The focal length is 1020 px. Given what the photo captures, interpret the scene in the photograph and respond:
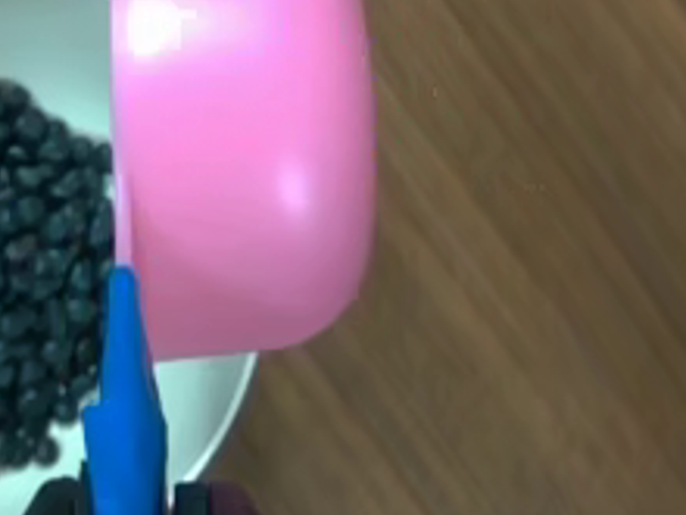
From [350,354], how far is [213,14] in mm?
275

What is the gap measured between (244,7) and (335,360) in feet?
0.889

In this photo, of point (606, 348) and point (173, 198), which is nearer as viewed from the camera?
point (173, 198)

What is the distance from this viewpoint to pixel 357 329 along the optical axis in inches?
15.40

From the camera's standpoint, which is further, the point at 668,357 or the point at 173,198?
the point at 668,357

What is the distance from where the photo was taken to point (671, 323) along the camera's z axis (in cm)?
44.5

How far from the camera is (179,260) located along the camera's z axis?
123mm

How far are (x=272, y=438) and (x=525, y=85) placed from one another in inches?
6.97

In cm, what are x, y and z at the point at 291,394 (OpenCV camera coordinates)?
(-2.0, 5.0, 37.9)

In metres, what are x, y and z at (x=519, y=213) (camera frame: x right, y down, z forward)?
(0.068, -0.018, 0.423)

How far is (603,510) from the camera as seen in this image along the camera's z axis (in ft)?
1.389

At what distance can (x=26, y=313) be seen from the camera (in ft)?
0.946

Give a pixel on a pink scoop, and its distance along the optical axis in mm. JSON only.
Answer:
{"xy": [244, 117], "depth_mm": 122}

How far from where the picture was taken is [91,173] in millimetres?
309

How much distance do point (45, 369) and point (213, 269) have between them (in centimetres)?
18.9

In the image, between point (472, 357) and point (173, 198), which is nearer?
point (173, 198)

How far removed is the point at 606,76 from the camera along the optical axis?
1.461ft

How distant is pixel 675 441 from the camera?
0.439 m
